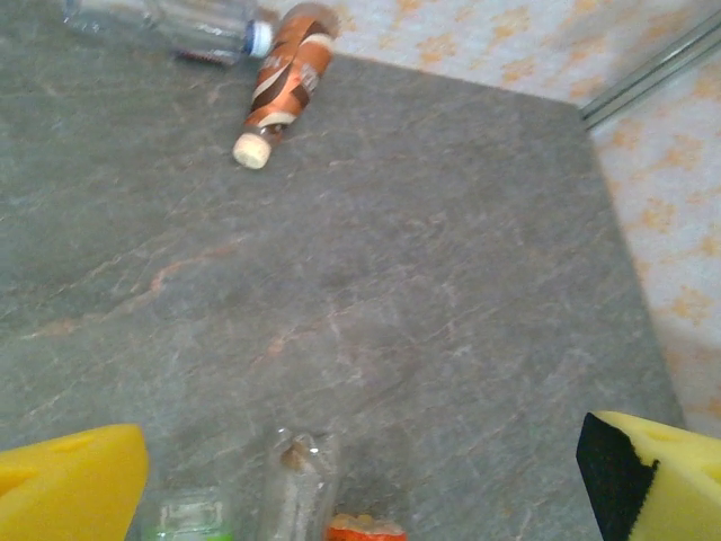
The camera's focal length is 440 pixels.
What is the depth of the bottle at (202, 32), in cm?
39.9
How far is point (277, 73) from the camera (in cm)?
42.3
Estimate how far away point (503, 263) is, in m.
0.545
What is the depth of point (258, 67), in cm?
47.7
